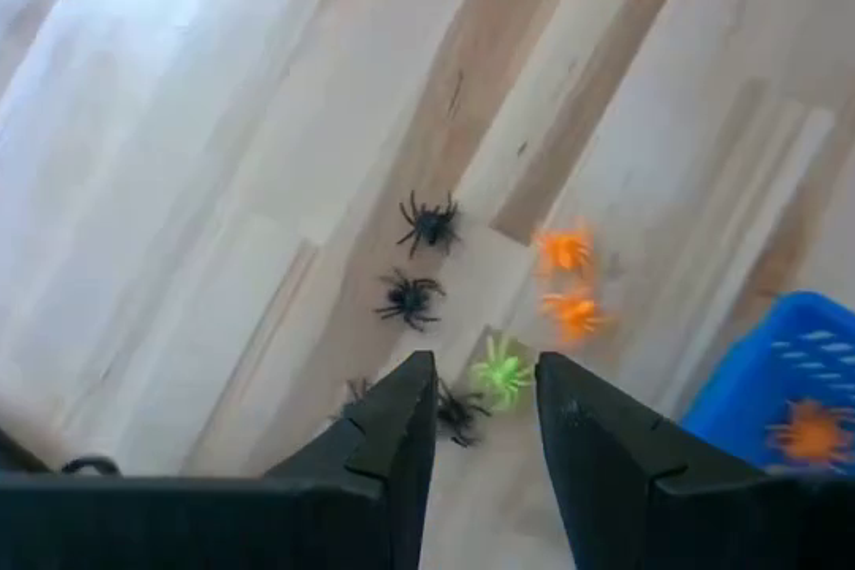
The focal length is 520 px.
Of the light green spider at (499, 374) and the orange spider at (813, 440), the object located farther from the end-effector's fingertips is the orange spider.
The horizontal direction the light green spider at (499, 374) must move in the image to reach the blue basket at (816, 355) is right.
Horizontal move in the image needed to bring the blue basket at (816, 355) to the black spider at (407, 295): left.
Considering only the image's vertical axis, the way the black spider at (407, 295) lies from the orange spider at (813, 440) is up.
